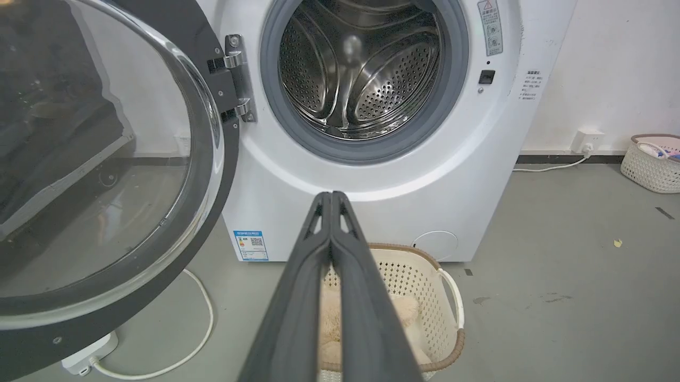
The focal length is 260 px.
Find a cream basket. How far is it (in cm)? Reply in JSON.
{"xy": [414, 275], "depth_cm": 57.1}
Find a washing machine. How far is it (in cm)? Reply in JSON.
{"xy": [282, 100], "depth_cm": 45.7}
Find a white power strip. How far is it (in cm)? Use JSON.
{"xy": [76, 362], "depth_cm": 48.8}
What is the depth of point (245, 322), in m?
0.584
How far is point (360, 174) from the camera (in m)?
0.541
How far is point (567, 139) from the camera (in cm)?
105.2
